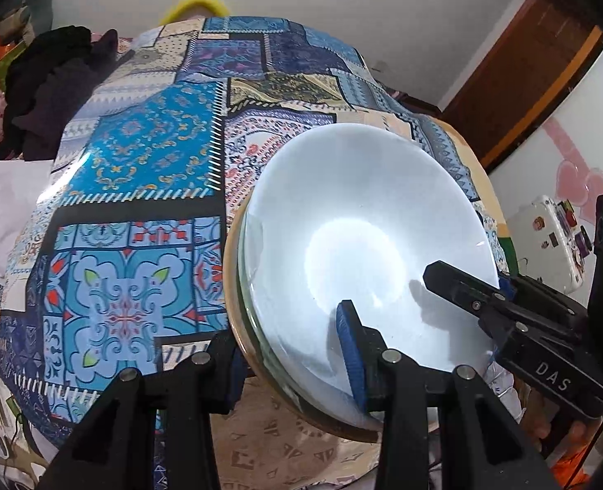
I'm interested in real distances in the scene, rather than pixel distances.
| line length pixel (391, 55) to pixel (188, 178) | 71.6 inches. |
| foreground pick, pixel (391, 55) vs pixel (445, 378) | Pixel (445, 378). |
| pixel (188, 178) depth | 9.5 inches. |
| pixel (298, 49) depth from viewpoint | 19.3 inches. |
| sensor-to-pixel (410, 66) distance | 56.0 inches. |
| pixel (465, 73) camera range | 56.4 inches. |
